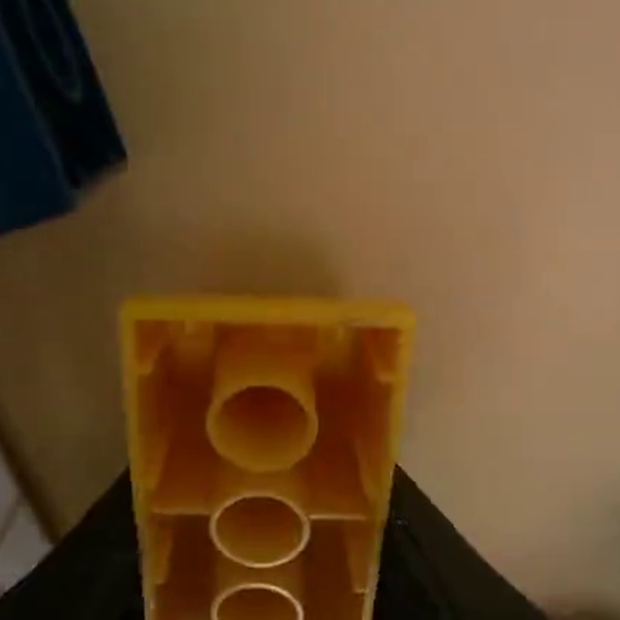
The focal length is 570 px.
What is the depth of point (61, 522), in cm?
10.5
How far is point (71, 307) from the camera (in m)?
0.09
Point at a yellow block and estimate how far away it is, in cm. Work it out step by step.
Position in the image: (260, 477)
Opposite edges: (130, 458), (395, 458)
Span in the image = 395 - 130 = 265 px
Real span ≈ 3.1 cm
Distance = focal length · real span / span in the image = 570 · 3.1 / 265 = 6.7 cm
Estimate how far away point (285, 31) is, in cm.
7.2
